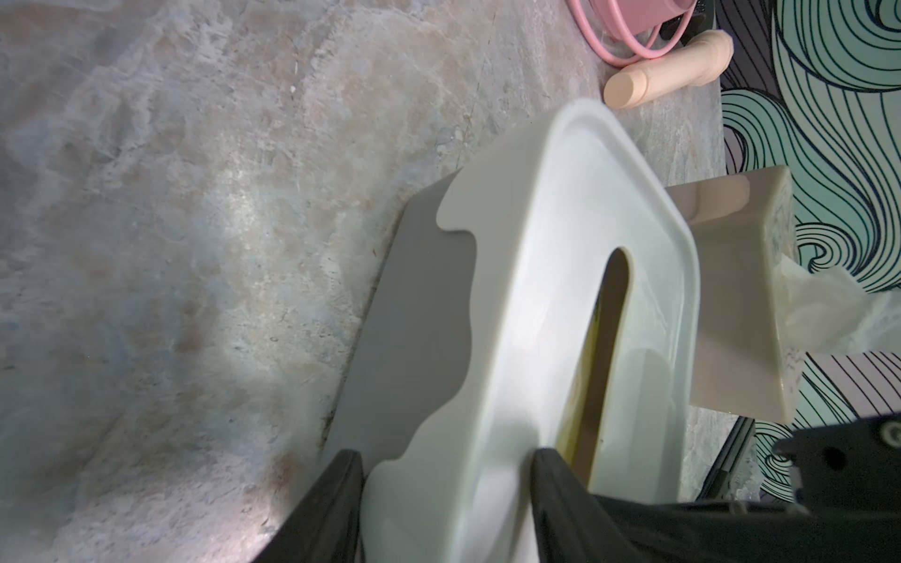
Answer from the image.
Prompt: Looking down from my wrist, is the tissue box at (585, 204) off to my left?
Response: no

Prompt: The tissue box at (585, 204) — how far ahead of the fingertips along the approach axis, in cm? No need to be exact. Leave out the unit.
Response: 4

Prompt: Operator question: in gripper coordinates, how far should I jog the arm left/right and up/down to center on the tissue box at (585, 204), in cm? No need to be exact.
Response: 5 right, then 6 up

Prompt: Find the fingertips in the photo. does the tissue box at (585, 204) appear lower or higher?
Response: higher

